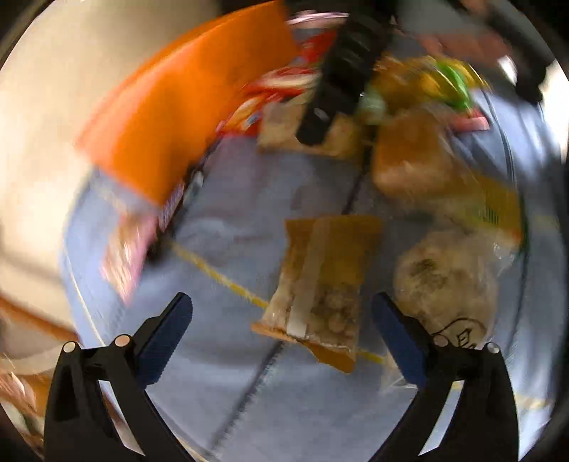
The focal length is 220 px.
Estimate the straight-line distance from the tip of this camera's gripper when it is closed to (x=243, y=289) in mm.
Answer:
32

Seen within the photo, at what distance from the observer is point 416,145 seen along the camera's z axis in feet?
0.32

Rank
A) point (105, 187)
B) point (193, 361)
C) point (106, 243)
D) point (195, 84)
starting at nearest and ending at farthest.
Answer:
point (193, 361) < point (195, 84) < point (106, 243) < point (105, 187)

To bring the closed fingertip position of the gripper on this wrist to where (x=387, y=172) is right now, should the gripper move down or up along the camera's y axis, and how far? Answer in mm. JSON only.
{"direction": "up", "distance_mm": 72}

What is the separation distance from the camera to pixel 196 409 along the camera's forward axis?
0.386 ft

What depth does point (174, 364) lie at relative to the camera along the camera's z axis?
0.14 meters

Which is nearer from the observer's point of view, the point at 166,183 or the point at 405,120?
the point at 405,120

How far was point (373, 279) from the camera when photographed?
0.408 ft

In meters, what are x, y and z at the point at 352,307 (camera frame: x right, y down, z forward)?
(0.039, 0.039, 0.112)

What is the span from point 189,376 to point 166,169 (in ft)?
0.61

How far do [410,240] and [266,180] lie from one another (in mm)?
122

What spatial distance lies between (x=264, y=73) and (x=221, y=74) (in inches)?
2.82

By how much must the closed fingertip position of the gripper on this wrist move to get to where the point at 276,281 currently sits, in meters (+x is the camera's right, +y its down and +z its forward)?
(-0.004, -0.005, 0.012)

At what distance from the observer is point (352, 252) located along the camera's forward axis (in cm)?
12.5

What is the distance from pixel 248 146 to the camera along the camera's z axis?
0.667ft

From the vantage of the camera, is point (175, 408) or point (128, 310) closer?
point (175, 408)

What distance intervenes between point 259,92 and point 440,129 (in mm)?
188

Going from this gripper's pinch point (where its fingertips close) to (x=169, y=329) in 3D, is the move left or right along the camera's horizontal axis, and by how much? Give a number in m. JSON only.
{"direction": "left", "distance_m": 0.050}

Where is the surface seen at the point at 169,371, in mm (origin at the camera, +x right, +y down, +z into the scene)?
(-93, 110, 135)

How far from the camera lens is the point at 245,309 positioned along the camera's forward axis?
14.0 centimetres

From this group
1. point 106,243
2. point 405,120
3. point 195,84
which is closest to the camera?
point 405,120

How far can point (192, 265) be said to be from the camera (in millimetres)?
167

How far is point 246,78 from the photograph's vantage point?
211 mm

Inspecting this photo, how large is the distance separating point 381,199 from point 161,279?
0.631 feet

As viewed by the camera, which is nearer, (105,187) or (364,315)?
(364,315)

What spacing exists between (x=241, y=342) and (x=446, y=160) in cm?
16.6

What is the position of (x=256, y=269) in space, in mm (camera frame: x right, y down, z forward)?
(-18, 22, 150)
